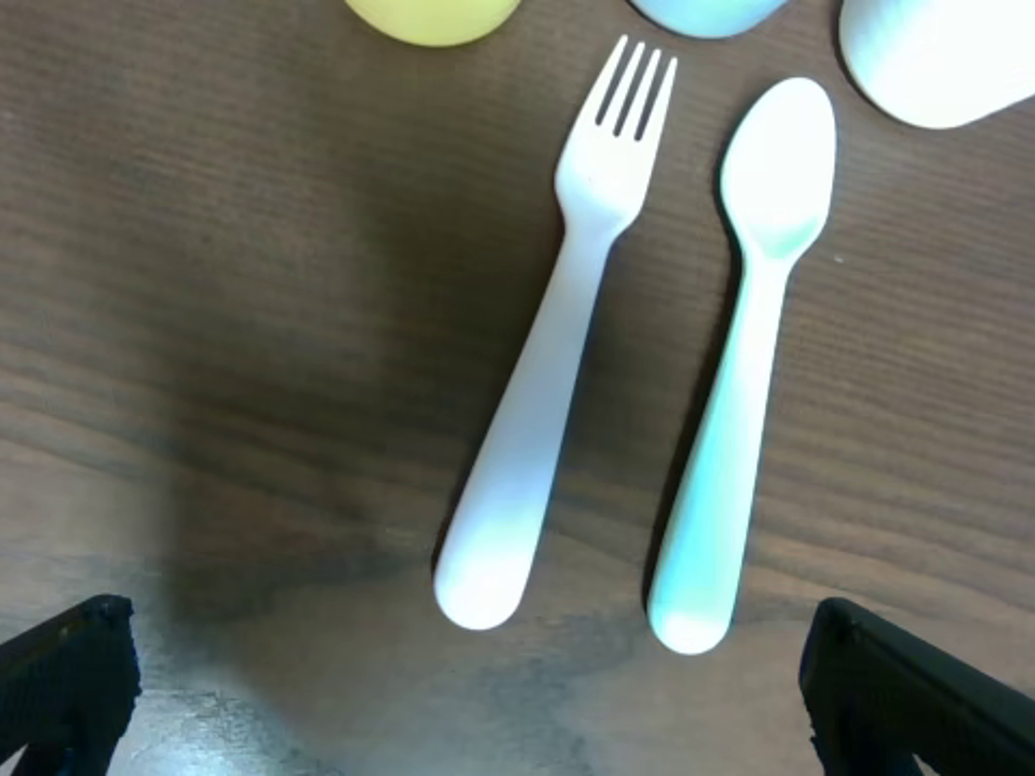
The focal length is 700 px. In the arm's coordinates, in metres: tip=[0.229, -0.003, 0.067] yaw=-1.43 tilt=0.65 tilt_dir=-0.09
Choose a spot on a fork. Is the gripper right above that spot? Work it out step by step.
Fork: at (611, 154)
Where the gripper would land: (399, 582)
Gap right in the image ~ 0.055 m
Gap up in the image ~ 0.114 m
Image right, in the arm's axes = (cos(yaw), sin(yaw)) = (cos(-1.43), sin(-1.43)) = (0.140, -0.990)
Image up, in the arm's axes = (-sin(yaw), cos(yaw)) = (0.990, 0.140)
Move = gap right * image right + gap up * image up = 0.055 * (0.140, -0.990) + 0.114 * (0.990, 0.140) = (0.121, -0.038) m
Goal = tip + move = (0.229, -0.003) + (0.121, -0.038) = (0.350, -0.041) m
Length of the move = sqrt(0.121**2 + (-0.038)**2) = 0.127 m
Lined up (within 0.02 m)? 0.127 >= 0.02, so no
